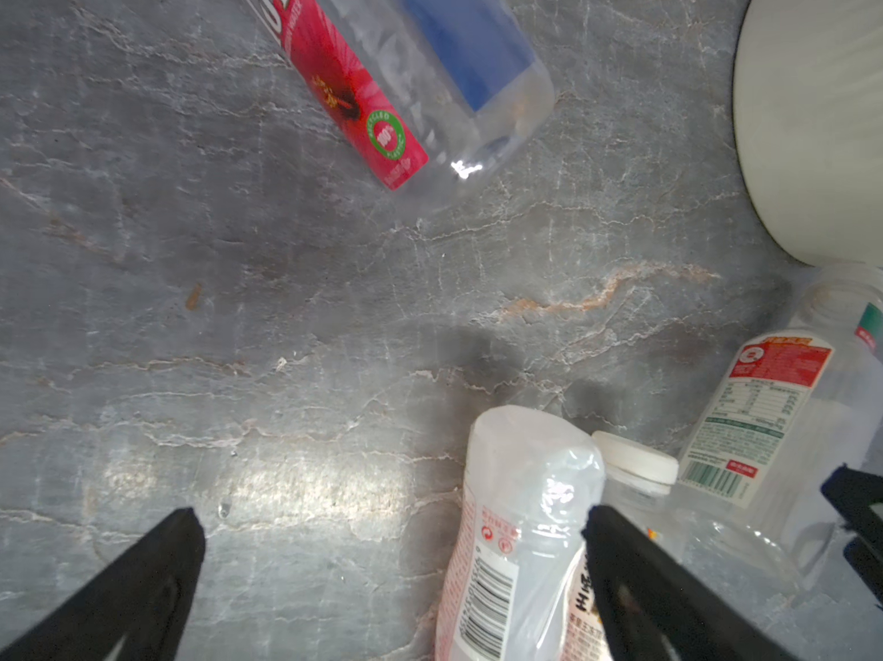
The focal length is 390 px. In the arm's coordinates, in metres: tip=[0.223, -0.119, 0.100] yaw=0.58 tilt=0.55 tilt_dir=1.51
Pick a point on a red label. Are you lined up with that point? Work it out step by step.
Red label: at (787, 359)
Where the gripper would land: (313, 424)
Offset right in the picture ≈ 0.279 m
Offset up in the picture ≈ 0.018 m
Picture right, in the arm's axes = (cos(yaw), sin(yaw)) = (cos(0.58), sin(0.58)) = (0.836, 0.548)
Picture up, in the arm's axes = (-sin(yaw), cos(yaw)) = (-0.548, 0.836)
Move = offset right · picture right + offset up · picture up = 0.279 · (0.836, 0.548) + 0.018 · (-0.548, 0.836) = (0.223, 0.168) m
New position = tip + move = (0.223, -0.119) + (0.223, 0.168) = (0.446, 0.049) m
Length of the move = √(0.223² + 0.168²) = 0.279 m
Lined up (within 0.02 m)? 0.279 ≥ 0.02, so no
